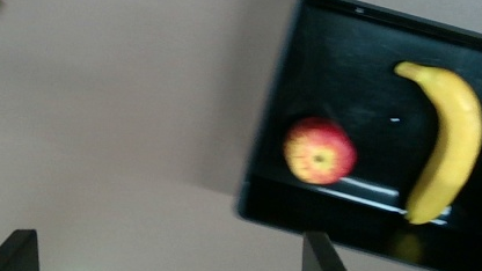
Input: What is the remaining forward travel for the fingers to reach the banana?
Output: 12.7 inches or so.
